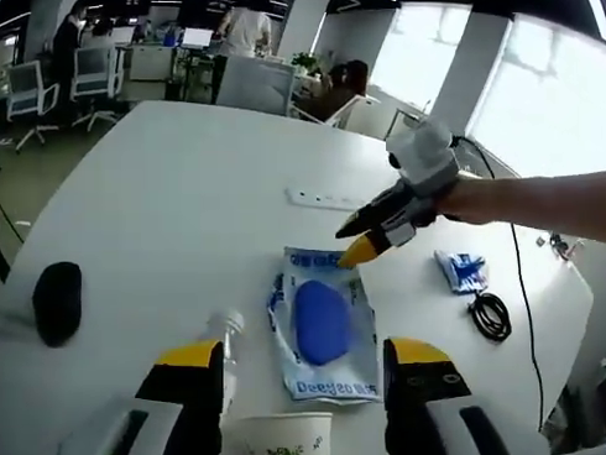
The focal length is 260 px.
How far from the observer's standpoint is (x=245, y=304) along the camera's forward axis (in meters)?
0.28

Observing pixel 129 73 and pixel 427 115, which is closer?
pixel 427 115

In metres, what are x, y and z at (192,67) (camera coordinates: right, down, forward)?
(-1.700, -2.459, 3.199)

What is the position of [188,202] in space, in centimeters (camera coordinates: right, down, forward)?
(-18.5, -4.1, 39.4)

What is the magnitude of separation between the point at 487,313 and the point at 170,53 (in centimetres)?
544.5

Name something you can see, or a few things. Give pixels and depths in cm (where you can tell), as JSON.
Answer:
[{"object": "black mouse", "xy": [57, 302]}, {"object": "white table", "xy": [173, 193], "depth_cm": 39.9}, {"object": "clear bottle", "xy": [228, 334]}, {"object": "small blue packet", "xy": [461, 270], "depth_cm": 43.5}, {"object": "blue-and-white pack", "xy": [307, 377], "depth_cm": 22.2}, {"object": "power strip", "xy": [323, 198], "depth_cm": 52.8}]

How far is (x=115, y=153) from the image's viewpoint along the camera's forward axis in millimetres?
438

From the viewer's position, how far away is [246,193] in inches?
18.11

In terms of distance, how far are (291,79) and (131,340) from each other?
163.5 centimetres

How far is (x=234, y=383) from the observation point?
0.680ft

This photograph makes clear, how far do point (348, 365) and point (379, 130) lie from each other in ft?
12.28

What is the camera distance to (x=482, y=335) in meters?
0.34

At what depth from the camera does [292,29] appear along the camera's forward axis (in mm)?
4463

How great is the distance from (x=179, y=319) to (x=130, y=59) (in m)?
5.56

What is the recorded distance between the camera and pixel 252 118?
833mm

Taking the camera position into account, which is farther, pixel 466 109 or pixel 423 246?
pixel 466 109

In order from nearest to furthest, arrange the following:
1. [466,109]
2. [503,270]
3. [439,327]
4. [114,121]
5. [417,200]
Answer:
1. [417,200]
2. [439,327]
3. [503,270]
4. [114,121]
5. [466,109]

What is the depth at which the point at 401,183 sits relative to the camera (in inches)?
12.94
